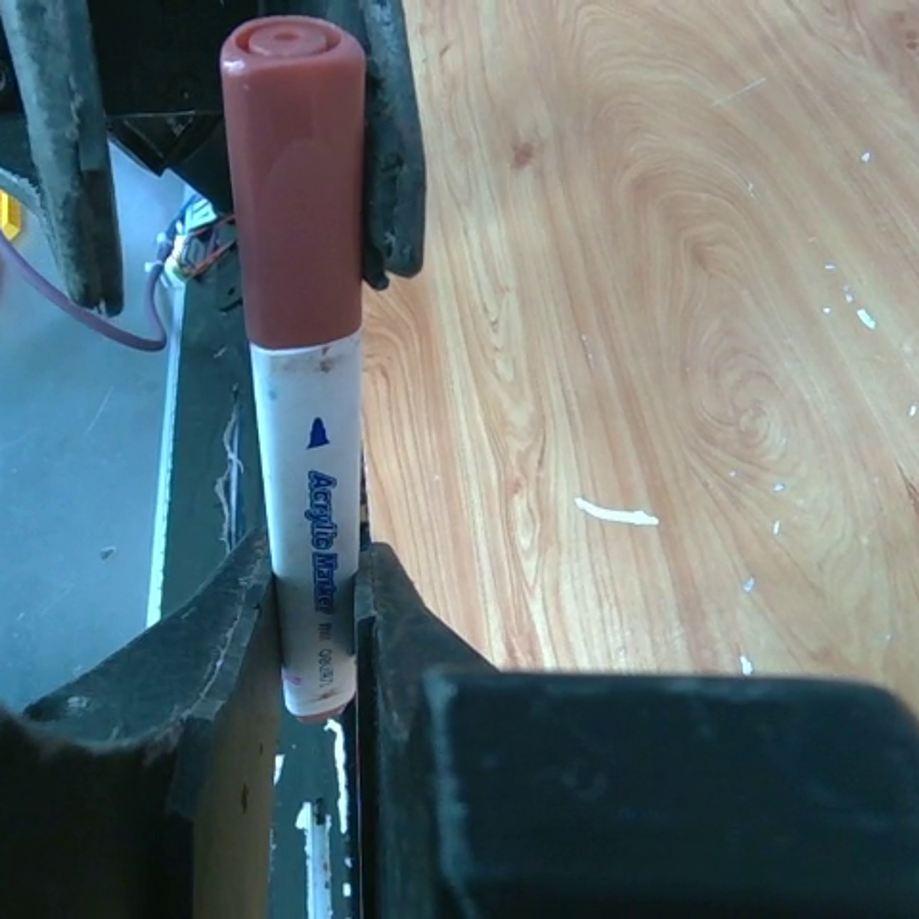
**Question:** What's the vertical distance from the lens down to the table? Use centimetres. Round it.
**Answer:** about 28 centimeters

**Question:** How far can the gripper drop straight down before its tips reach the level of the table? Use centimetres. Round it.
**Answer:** about 17 centimeters

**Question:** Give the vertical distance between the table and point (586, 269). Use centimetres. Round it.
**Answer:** about 0 centimeters

